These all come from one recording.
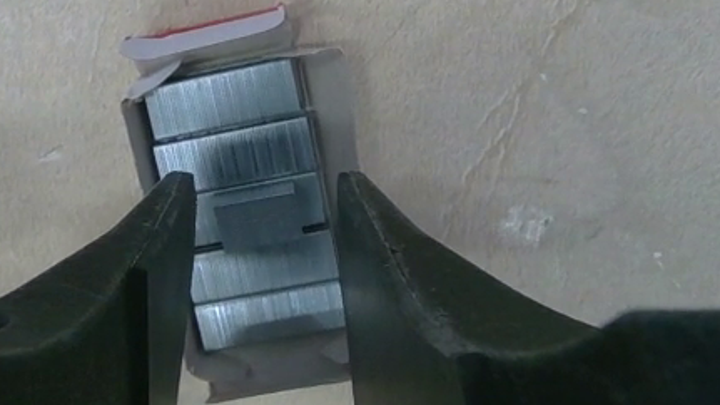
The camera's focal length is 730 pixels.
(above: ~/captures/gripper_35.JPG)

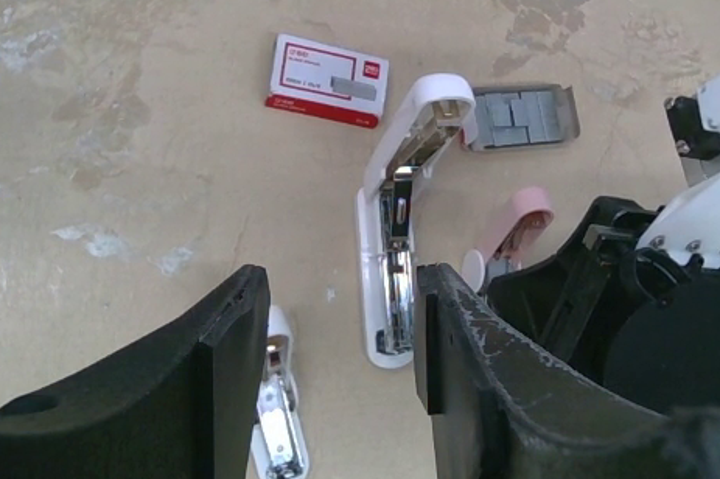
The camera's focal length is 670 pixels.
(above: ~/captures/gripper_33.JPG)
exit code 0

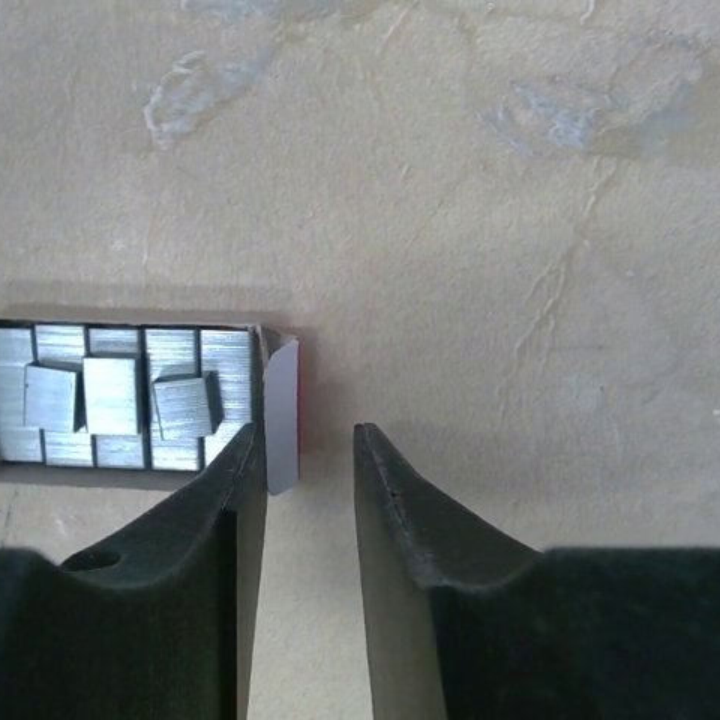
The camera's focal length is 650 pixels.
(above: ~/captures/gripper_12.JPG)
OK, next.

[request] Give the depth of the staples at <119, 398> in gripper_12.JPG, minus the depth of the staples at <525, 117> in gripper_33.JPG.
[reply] -28 cm
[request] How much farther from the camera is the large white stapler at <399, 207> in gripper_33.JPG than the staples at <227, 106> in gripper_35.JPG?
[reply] 20 cm
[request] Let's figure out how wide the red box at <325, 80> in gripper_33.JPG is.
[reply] 4 cm
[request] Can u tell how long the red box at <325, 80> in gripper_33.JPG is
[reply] 7 cm
